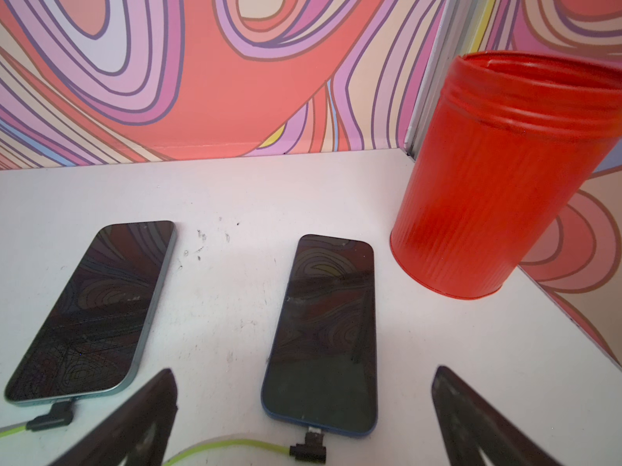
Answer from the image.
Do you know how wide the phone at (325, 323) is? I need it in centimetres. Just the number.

7

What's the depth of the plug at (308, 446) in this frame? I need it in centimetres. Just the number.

14

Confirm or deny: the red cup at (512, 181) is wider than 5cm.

Yes

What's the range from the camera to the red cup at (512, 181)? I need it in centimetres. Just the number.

16

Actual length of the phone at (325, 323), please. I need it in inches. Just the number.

6

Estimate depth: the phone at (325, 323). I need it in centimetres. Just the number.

19

